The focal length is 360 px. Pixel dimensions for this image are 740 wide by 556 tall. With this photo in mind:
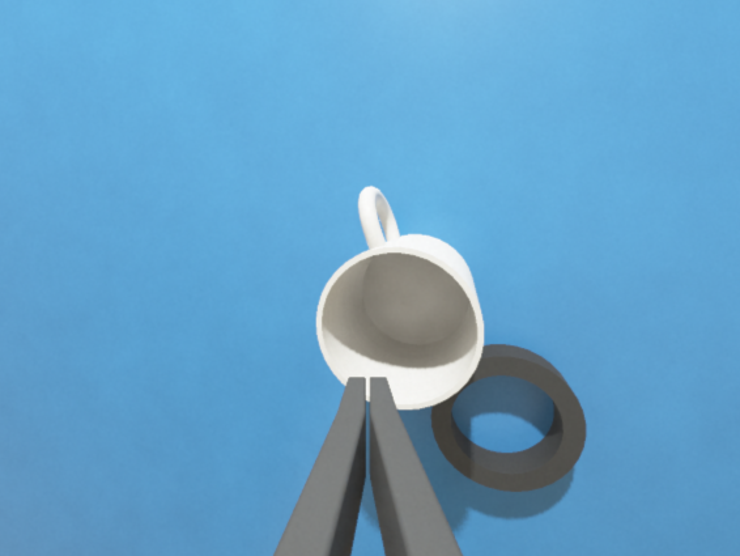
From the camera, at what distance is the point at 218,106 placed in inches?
11.52

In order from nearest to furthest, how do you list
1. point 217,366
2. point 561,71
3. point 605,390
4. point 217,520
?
point 561,71 < point 605,390 < point 217,366 < point 217,520

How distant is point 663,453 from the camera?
263 mm

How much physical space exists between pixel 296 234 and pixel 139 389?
0.792 feet

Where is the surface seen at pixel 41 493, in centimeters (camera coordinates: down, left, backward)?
(26.0, 39.6, -43.3)

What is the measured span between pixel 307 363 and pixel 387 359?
0.310ft

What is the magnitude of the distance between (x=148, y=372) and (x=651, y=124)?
1.532 ft

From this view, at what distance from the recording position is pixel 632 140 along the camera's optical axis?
0.232 metres

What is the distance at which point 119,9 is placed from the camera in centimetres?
29.7

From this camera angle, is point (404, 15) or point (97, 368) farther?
point (97, 368)

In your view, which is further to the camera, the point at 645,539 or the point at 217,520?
the point at 217,520

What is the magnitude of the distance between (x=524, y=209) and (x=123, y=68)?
35.9cm

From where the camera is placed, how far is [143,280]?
0.342 meters

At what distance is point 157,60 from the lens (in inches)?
11.72

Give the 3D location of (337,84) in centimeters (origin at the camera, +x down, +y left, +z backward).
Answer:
(-14.8, 2.5, -26.8)

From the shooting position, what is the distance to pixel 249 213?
30.4cm

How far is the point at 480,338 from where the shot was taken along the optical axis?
18.2 centimetres
